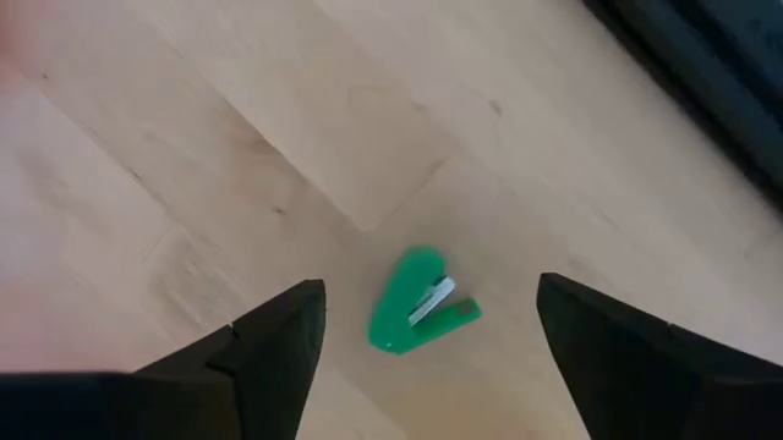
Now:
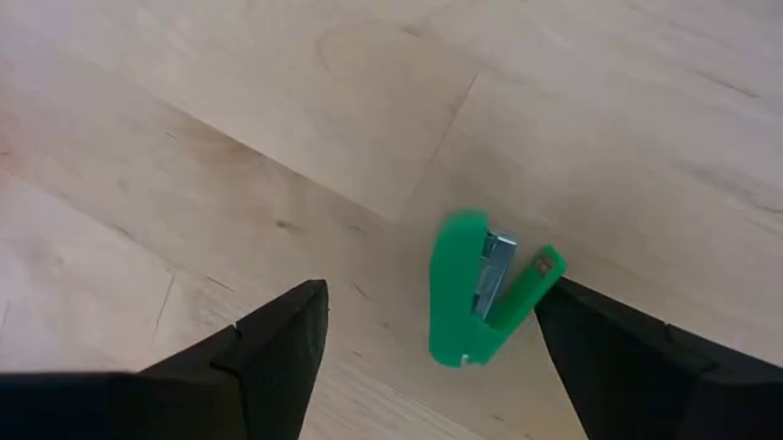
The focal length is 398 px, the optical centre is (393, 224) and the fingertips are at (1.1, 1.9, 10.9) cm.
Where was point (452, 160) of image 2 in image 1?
[421, 206]
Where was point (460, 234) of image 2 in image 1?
[422, 266]
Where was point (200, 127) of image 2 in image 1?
[235, 116]
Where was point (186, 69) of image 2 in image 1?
[241, 70]
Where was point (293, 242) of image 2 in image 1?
[280, 226]
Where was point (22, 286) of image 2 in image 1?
[23, 201]
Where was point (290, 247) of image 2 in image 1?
[277, 230]
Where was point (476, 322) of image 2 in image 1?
[407, 325]
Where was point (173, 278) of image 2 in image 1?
[169, 226]
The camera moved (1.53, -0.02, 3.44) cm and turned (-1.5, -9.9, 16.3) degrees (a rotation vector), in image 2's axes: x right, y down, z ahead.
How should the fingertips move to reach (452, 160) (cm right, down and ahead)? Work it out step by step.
Same point in image 1: (421, 206)
Lens distortion: small
With the camera's turn undone = (421, 206) rotated by (1.5, 9.9, -16.3) degrees = (483, 178)
Shift in x = 483 − 452 = 31 px
Pixels from centre = 483 − 393 = 90 px
Depth = (focal length × move right − pixels from centre × move ahead) ÷ shift = (398 × 1.53 − 90 × 3.44) ÷ 31 = (608.94 − 309.6) ÷ 31 = 299.34 ÷ 31 = 9.7 cm
Right of the camera = (x − centre x) × depth ÷ focal length = (452 − 393) × 9.7 ÷ 398 = 1.4 cm
Down from the camera = (y − centre y) × depth ÷ focal length = (160 − 224) × 9.7 ÷ 398 = -1.6 cm
From the fingertips = (right, down, depth) − fingertips = (1.4, -1.6, 9.7) − (1.1, 1.9, 10.9) = (0.3, -3.5, -1.2) cm
If I closed now, would that point be between the fingertips? no
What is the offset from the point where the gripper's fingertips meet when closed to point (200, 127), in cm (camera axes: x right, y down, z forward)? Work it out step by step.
Same point in image 1: (235, 116)
Lens distortion: small
With the camera's turn undone = (235, 116) rotated by (1.5, 9.9, -16.3) degrees = (285, 148)
Shift in x = 285 − 200 = 85 px
Pixels from centre = 285 − 393 = -108 px
Depth = (focal length × move right − pixels from centre × move ahead) ÷ shift = (398 × 1.53 − (-108) × 3.44) ÷ 85 = (608.94 − (-371.52)) ÷ 85 = 980.46 ÷ 85 = 11.5 cm
Right of the camera = (x − centre x) × depth ÷ focal length = (200 − 393) × 11.5 ÷ 398 = -5.6 cm
Down from the camera = (y − centre y) × depth ÷ focal length = (127 − 224) × 11.5 ÷ 398 = -2.8 cm
From the fingertips = (right, down, depth) − fingertips = (-5.6, -2.8, 11.5) − (1.1, 1.9, 10.9) = (-6.7, -4.7, 0.6) cm
If I closed now, would that point be between the fingertips? no
